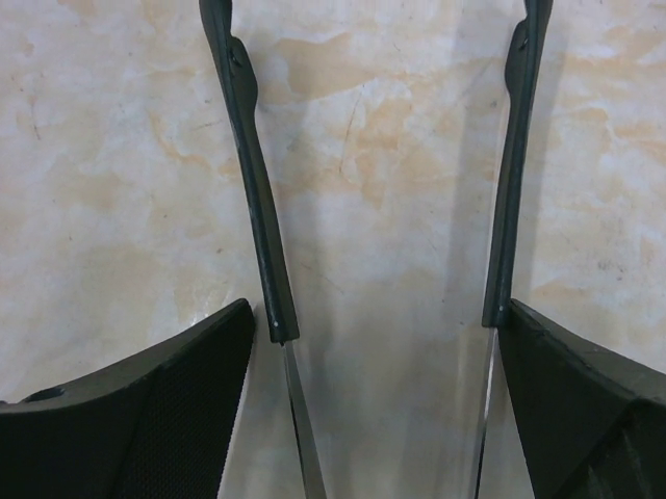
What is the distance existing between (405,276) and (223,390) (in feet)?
0.229

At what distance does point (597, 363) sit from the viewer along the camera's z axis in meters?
0.086

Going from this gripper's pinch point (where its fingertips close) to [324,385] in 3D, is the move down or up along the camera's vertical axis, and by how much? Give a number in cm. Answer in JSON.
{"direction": "down", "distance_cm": 2.6}

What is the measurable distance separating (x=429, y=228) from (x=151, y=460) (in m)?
0.110

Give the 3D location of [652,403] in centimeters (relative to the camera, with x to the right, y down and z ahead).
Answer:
(4.7, 2.3, 6.2)

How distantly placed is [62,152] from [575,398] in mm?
192

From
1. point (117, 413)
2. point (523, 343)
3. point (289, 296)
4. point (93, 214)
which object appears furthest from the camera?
point (93, 214)

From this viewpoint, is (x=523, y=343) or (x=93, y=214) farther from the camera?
(x=93, y=214)

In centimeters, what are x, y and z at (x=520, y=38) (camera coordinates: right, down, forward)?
(7.2, -8.0, 16.5)

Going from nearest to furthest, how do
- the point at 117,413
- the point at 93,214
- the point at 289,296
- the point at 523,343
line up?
the point at 117,413
the point at 523,343
the point at 289,296
the point at 93,214

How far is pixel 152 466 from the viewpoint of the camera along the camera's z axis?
0.272 feet

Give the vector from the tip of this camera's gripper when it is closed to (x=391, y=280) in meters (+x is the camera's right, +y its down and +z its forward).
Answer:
(0.007, -0.009, 0.007)

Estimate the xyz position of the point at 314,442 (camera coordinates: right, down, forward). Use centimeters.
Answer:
(-0.6, 6.2, 14.6)

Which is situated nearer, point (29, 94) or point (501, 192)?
point (501, 192)

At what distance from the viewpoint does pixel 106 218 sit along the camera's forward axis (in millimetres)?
173

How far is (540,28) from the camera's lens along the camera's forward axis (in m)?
0.160

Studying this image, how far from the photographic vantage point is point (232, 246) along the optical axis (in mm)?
165

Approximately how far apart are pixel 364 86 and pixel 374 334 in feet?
0.309

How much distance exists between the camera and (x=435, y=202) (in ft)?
0.525

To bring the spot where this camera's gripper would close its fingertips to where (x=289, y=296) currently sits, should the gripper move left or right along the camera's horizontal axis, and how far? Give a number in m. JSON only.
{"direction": "left", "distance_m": 0.027}

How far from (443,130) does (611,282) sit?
0.264ft

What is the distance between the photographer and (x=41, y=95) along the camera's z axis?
0.619ft

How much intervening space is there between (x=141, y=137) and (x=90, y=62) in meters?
0.042

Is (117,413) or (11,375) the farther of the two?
(11,375)

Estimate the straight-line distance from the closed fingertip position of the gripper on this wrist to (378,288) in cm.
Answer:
0.9

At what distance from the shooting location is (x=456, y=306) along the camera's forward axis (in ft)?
0.495

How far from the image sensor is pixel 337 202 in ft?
0.539
